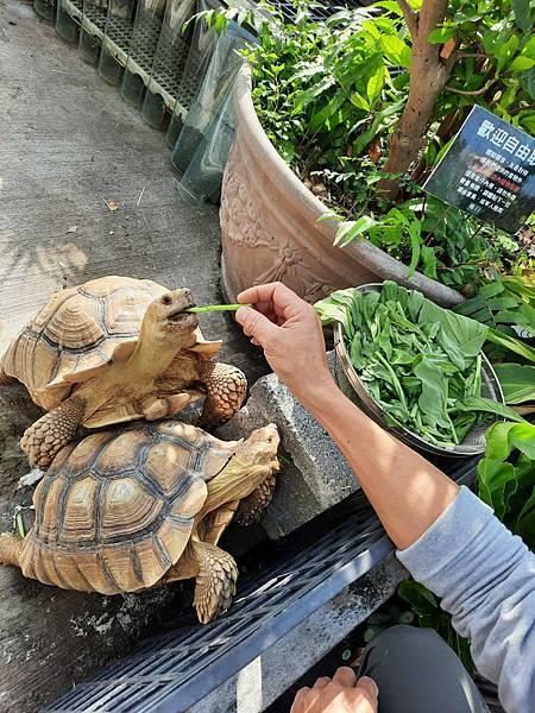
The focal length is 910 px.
Check whether the tortoise shell at (120, 506) measures more than 0.51 meters from side to side. Format: JSON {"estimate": false}
Pick the nearer of the terracotta planter pot and the tortoise shell at (120, 506). Format: JSON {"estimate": "tortoise shell"}
How long is the tortoise shell at (120, 506) please, in meters? Format: JSON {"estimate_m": 0.41}
Could you estimate how far the metal grate at (249, 617) is from the camera, in meters? Format: JSON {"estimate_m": 1.45}
